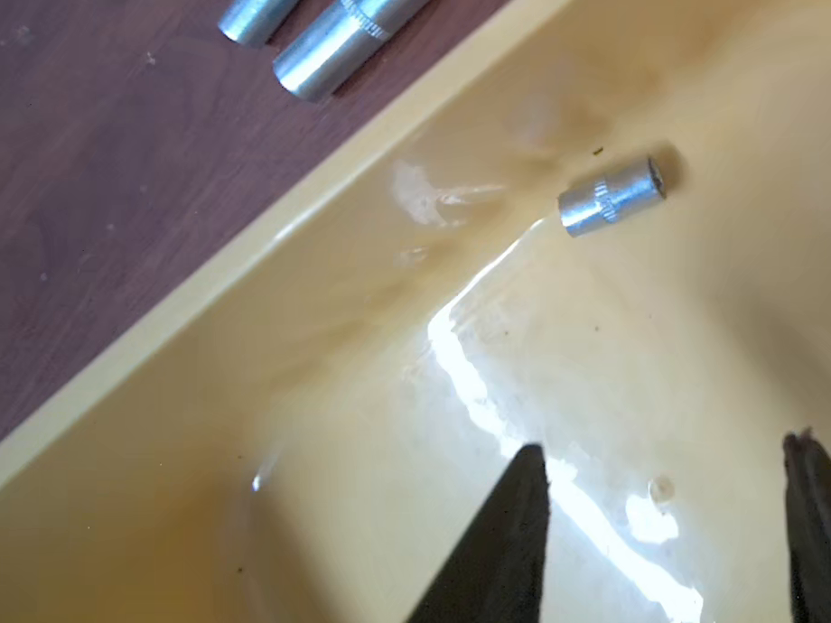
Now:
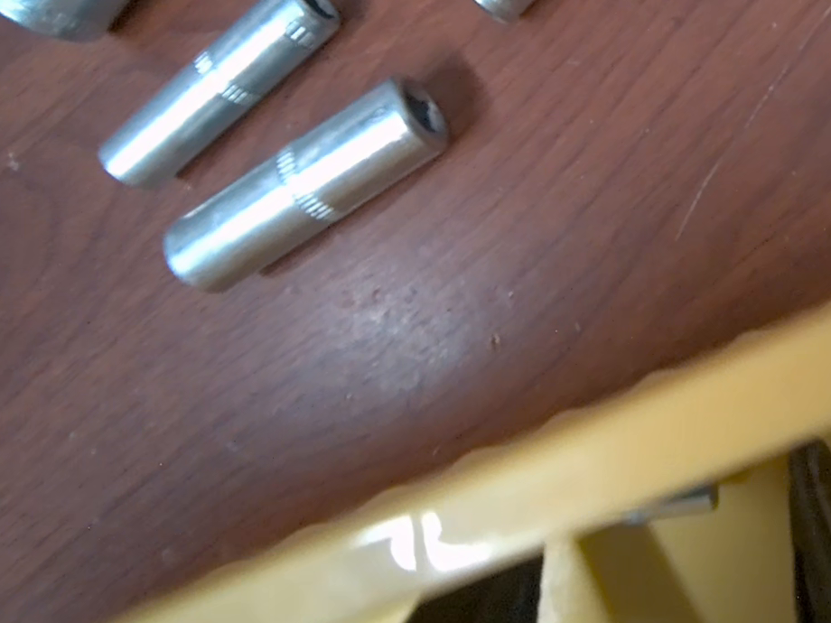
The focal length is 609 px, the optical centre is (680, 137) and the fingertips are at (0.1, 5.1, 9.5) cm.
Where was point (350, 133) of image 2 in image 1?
out of view
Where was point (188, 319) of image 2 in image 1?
[293, 136]
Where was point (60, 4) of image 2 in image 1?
out of view
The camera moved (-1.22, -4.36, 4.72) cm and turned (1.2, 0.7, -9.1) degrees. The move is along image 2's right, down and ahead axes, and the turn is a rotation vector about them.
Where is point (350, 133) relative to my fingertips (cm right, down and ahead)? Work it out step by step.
In image 1: out of view, so can't triangulate
Estimated depth ≈ 10.3 cm
Right of the camera = (x − centre x) × depth / focal length = (350 − 680) × 10.3 / 609 = -5.6 cm
Down from the camera = (y − centre y) × depth / focal length = (133 − 137) × 10.3 / 609 = -0.1 cm
Offset = (right, down, depth) − fingertips = (-5.6, -0.1, 10.3) − (0.1, 5.1, 9.5) = (-5.7, -5.2, 0.8) cm
Would closing now pinch that exact spot? no
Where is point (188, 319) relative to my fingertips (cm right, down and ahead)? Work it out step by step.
In image 1: (293, 136)
Lens distortion: small
With the camera's turn undone = (293, 136) rotated by (-1.2, -0.7, 9.1) degrees = (287, 87)
Disparity in y = 87 − 319 = -232 px
Pixels from centre = 87 − 137 = -50 px
Depth = (focal length × move down − pixels from centre × move ahead) / disparity = (609 × (-4.36) − (-50) × 4.72) / (-232) = (-2655.24 − (-236)) / (-232) = -2419.24 / (-232) = 10.4 cm
Right of the camera ≈ -8.4 cm
Down from the camera ≈ 2.9 cm
Offset = (right, down, depth) − fingertips = (-8.4, 2.9, 10.4) − (0.1, 5.1, 9.5) = (-8.5, -2.2, 0.9) cm
Would closing now pinch that exact spot? no
